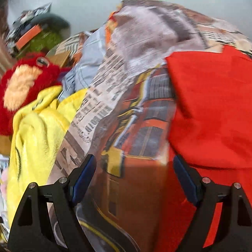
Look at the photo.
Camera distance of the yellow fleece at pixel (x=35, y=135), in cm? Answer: 13.9 cm from the camera.
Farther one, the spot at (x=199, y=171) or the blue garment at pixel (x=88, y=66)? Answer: Looks like the blue garment at pixel (x=88, y=66).
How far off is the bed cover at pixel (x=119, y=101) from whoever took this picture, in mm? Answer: 225 mm from the camera.
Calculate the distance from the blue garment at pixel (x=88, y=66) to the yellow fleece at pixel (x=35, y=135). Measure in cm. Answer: Around 19.9 cm, point to point.
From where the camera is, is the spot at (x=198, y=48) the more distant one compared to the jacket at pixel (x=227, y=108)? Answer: Yes
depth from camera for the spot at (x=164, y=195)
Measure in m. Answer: The depth is 0.120 m.
